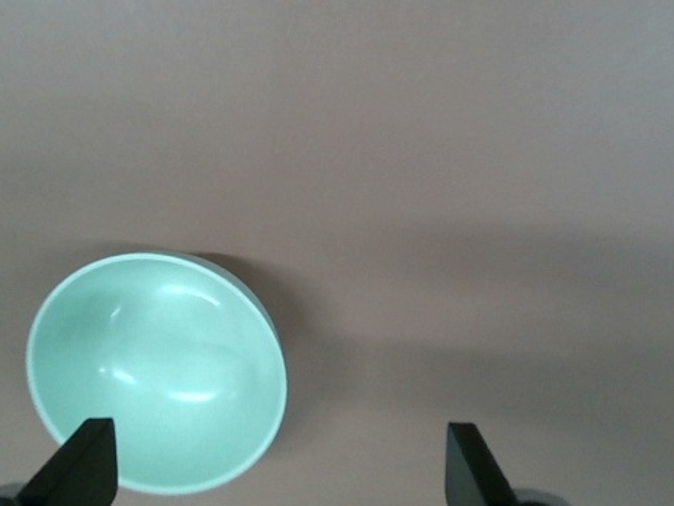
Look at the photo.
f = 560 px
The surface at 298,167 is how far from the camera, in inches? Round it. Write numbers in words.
twelve inches
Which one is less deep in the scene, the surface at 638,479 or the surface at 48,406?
the surface at 48,406
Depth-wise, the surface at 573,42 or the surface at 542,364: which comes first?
the surface at 573,42
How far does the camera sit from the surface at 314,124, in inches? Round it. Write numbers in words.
twelve inches
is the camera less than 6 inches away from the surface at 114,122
no
